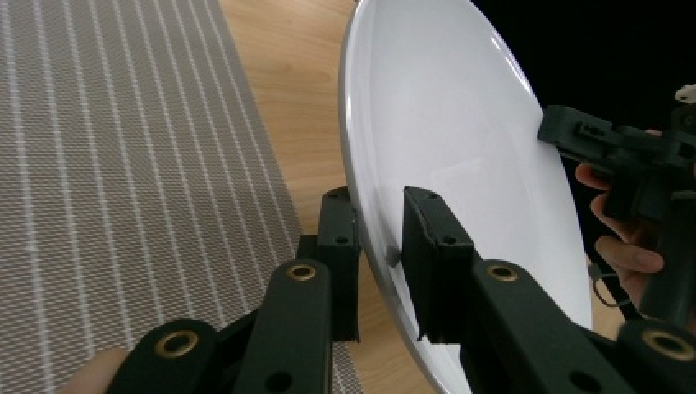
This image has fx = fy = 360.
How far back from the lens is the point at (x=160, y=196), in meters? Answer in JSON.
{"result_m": 0.177}
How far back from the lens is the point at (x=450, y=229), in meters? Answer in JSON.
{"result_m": 0.080}
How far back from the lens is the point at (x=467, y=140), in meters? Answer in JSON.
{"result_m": 0.195}
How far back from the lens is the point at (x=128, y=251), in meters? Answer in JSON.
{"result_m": 0.157}
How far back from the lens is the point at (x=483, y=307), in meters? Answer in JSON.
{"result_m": 0.065}
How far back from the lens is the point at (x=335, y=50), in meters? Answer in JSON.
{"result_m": 0.359}
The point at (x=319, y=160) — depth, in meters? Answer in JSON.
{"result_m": 0.265}
